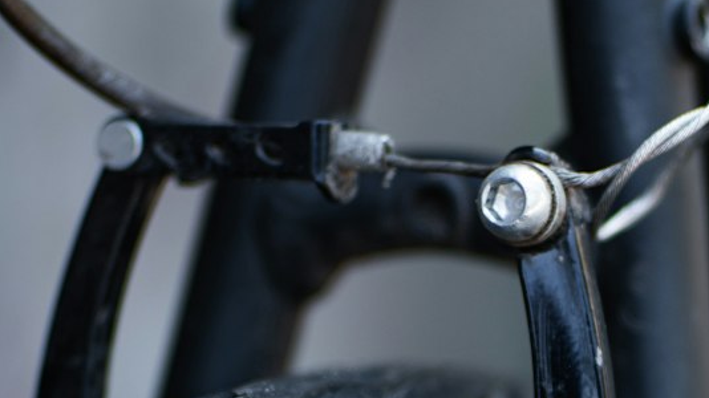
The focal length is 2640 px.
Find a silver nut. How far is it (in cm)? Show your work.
Location: (522, 203)
Edges: (481, 197), (566, 207)
Size in pixels = sqrt((566 - 481)^2 + (207 - 197)^2) = 86 px
Actual size ≈ 1.1 cm
Distance from the camera = focal length * actual size / size in pixels = 2640 * 1.1 / 86 = 33.8 cm
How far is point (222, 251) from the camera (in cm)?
40.3
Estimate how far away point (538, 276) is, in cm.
33.8
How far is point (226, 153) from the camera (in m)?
0.36
